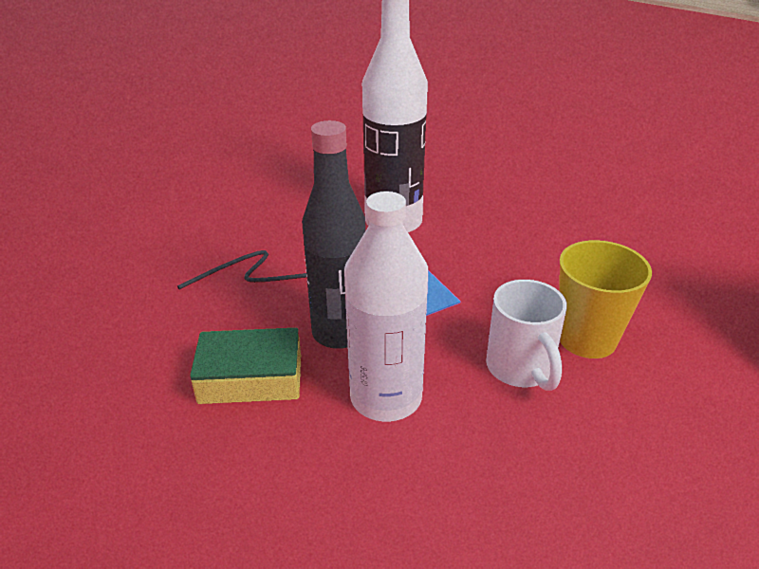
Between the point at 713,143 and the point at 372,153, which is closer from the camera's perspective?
the point at 372,153

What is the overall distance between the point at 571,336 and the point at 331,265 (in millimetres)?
252

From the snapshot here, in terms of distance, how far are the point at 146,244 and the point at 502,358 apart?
1.567ft

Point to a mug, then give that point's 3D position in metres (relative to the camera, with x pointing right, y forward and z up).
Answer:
(527,340), at (0.135, 0.616, -0.052)

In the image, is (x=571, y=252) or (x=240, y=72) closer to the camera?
(x=571, y=252)

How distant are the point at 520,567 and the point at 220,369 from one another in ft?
1.010

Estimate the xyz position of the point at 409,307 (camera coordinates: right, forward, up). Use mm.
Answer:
(24, 543, -19)

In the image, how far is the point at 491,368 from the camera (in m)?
0.664

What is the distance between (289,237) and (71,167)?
400 mm

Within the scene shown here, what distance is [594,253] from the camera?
68.6 centimetres

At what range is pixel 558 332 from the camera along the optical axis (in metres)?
0.624

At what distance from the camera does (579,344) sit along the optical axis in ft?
2.215

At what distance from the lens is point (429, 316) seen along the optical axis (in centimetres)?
73.7

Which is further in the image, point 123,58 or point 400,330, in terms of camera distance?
point 123,58

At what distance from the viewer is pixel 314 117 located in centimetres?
115.6

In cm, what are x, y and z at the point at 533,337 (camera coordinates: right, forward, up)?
(14.0, 61.2, -4.8)

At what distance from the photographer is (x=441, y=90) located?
4.090ft

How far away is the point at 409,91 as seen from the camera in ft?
2.476
